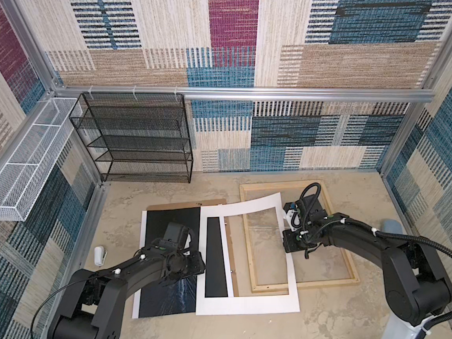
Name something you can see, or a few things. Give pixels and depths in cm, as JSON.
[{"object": "white wire mesh basket", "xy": [11, 196], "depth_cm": 71.4}, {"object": "black wire shelf rack", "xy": [130, 137], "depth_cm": 112.9}, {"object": "small white plastic device", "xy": [100, 254], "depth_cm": 96.4}]
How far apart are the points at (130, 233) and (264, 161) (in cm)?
59.8
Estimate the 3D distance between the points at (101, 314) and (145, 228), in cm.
61.2
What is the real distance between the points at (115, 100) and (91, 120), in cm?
12.8
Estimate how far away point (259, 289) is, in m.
0.91
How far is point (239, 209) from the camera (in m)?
1.10
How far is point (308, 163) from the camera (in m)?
1.25
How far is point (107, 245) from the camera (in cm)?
102.8
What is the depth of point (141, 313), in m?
0.86
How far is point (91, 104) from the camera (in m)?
0.97
